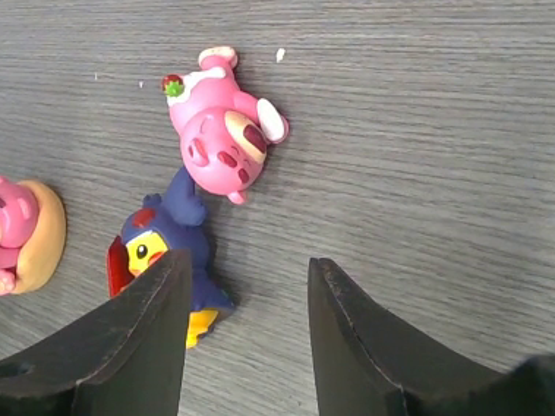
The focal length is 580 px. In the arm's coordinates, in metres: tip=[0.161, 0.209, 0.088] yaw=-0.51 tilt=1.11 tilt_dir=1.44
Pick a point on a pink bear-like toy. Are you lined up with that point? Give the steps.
Pink bear-like toy: pixel (6, 213)
Going straight down, the gripper lands at: (369, 269)
Gap right in the picture ≈ -0.177 m
Gap up in the picture ≈ 0.025 m
Picture right, in the arm's axes = (cos(yaw), sin(yaw)) = (cos(-0.51), sin(-0.51)) = (0.873, -0.488)
Picture up, in the arm's axes = (-sin(yaw), cos(yaw)) = (0.488, 0.873)
Move = gap right × picture right + gap up × picture up = -0.177 × (0.873, -0.488) + 0.025 × (0.488, 0.873) = (-0.142, 0.108) m
Goal = tip + move = (0.161, 0.209) + (-0.142, 0.108) = (0.019, 0.317) m
Distance to move = √((-0.142)² + 0.108²) = 0.178 m
Lined up (within 0.02 m)? 0.178 ≥ 0.02, so no
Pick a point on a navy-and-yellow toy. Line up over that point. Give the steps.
Navy-and-yellow toy: pixel (169, 223)
Going straight down, the gripper lands at: (369, 269)
Gap right in the picture ≈ -0.073 m
Gap up in the picture ≈ 0.018 m
Picture right, in the arm's axes = (cos(yaw), sin(yaw)) = (cos(-0.51), sin(-0.51)) = (0.873, -0.488)
Picture up, in the arm's axes = (-sin(yaw), cos(yaw)) = (0.488, 0.873)
Move = gap right × picture right + gap up × picture up = -0.073 × (0.873, -0.488) + 0.018 × (0.488, 0.873) = (-0.055, 0.051) m
Goal = tip + move = (0.161, 0.209) + (-0.055, 0.051) = (0.106, 0.260) m
Distance to move = √((-0.055)² + 0.051²) = 0.075 m
Lined up to begin with (within 0.02 m)? 0.075 ≥ 0.02, so no
